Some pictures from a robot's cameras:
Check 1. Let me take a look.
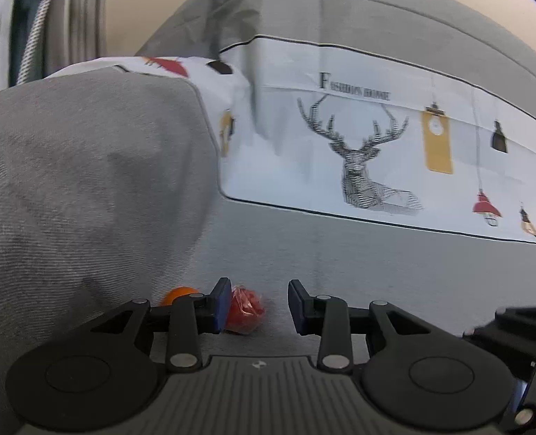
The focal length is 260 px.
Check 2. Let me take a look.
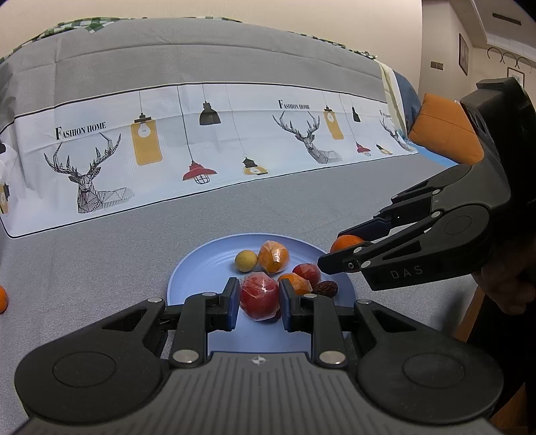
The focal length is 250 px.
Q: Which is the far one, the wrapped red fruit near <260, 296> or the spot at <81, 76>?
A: The spot at <81, 76>, by depth.
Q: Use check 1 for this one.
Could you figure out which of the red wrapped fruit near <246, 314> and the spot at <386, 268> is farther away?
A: That's the spot at <386, 268>.
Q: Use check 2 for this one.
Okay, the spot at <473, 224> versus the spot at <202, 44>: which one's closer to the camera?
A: The spot at <473, 224>, I think.
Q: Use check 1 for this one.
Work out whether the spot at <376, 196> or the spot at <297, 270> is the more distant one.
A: The spot at <376, 196>.
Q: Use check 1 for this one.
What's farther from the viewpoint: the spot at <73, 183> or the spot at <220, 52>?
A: The spot at <220, 52>, by depth.
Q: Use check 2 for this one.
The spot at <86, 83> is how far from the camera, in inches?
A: Maybe 15.9 inches.
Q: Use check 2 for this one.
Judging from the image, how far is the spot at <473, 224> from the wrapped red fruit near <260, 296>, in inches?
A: Somewhere around 5.2 inches.
